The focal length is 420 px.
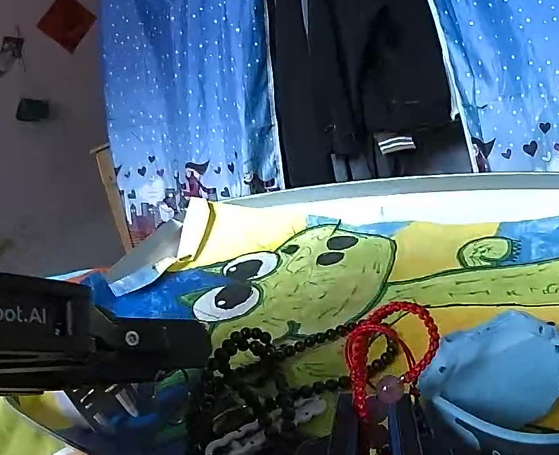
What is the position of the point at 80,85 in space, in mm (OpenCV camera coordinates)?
(-1230, -881, 2203)

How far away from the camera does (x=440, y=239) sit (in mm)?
264

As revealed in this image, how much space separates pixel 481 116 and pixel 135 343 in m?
0.724

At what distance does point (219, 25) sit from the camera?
0.902m

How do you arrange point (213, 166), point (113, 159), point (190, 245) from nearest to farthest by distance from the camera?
point (190, 245) → point (213, 166) → point (113, 159)

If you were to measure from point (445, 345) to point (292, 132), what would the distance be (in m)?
0.847

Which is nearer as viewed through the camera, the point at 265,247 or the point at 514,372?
the point at 514,372

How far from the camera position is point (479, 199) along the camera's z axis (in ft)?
0.879

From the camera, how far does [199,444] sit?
15.2 centimetres

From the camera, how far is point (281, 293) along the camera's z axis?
0.880 ft

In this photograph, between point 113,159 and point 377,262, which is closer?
point 377,262

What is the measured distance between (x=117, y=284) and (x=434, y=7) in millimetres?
712

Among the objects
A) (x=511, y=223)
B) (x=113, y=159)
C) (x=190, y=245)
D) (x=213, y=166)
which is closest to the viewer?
(x=511, y=223)

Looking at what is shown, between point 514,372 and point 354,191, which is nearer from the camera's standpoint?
point 514,372

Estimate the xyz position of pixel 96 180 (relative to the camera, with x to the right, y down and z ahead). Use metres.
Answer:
(-1.103, -0.314, 2.308)

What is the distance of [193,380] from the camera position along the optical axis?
0.213 metres

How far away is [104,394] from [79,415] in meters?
0.049

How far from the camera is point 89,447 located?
182 millimetres

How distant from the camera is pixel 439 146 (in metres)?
0.947

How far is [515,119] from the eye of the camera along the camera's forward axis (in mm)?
655

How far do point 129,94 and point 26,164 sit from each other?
122.1 cm

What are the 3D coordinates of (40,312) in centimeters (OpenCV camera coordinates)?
(-5.9, 1.7, 8.8)

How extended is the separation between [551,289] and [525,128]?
1.968 feet
